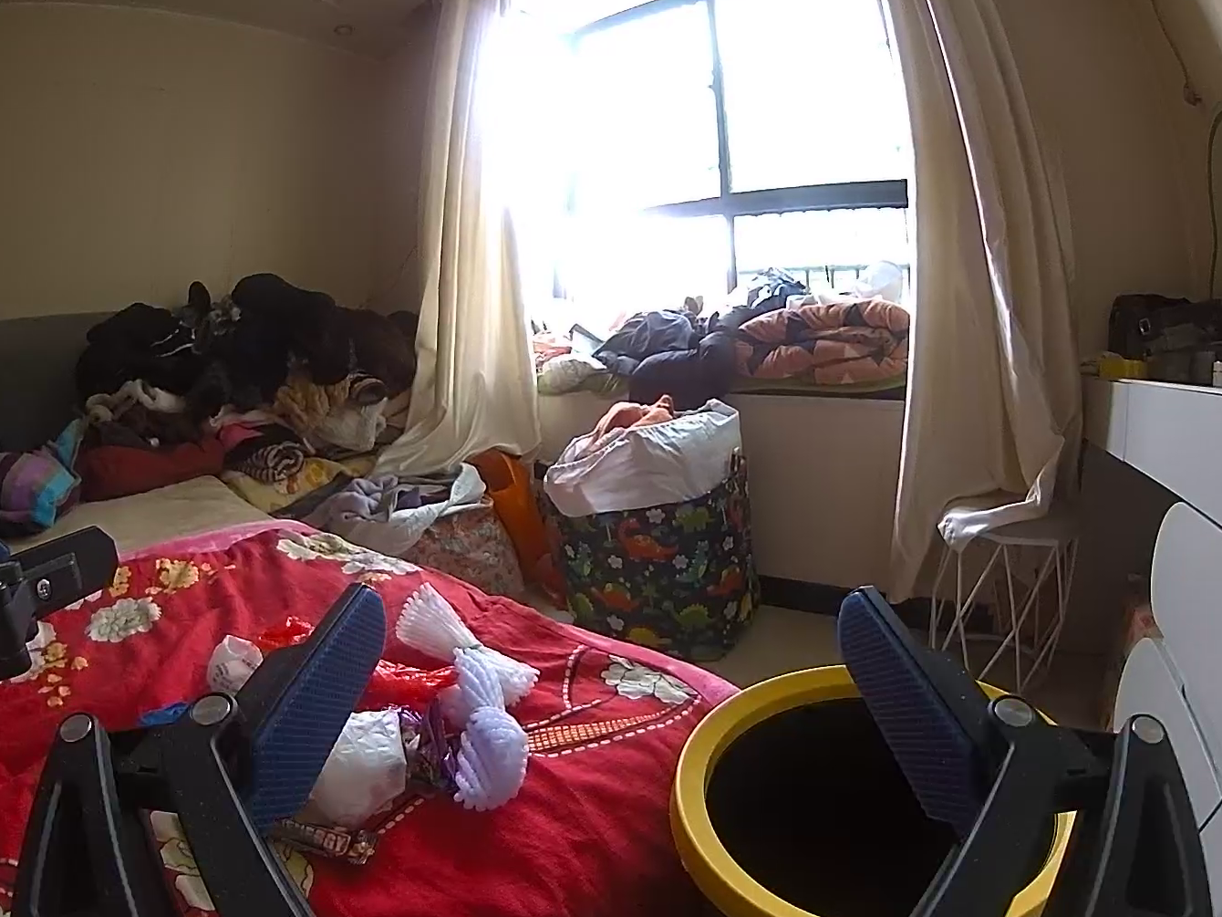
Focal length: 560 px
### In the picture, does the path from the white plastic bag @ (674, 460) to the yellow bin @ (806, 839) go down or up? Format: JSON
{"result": "down"}

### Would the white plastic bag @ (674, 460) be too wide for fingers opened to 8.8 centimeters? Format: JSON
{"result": true}

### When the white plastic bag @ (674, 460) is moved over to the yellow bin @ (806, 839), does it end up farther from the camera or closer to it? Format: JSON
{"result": "closer"}

